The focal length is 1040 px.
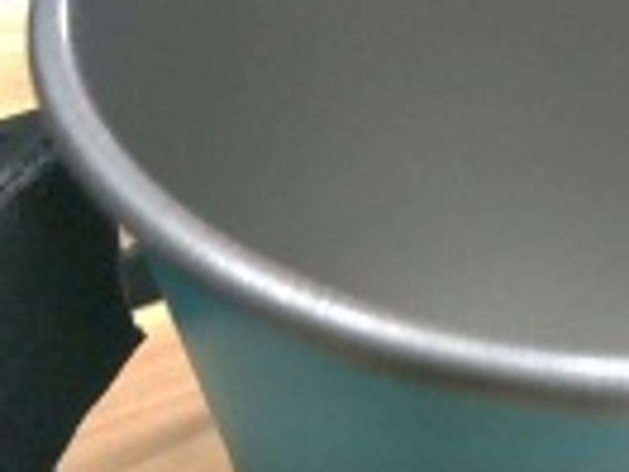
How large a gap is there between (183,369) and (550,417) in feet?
0.685

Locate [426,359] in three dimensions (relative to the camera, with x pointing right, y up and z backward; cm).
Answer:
(0.5, -0.6, -4.9)

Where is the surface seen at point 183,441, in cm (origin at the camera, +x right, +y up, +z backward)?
(-2.7, -4.4, -23.9)

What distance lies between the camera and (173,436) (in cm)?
24.1

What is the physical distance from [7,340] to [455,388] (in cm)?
4.2

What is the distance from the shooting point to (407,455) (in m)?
0.056

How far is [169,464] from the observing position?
0.774ft

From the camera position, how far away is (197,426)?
24.1cm

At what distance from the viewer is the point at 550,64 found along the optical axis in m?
0.116

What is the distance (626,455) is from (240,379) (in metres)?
0.023

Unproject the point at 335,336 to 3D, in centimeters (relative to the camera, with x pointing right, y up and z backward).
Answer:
(0.1, -0.5, -5.0)

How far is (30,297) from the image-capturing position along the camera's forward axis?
0.082 meters

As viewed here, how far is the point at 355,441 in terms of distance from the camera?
0.189 feet

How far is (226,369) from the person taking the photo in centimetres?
6.4

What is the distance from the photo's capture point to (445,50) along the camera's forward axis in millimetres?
115
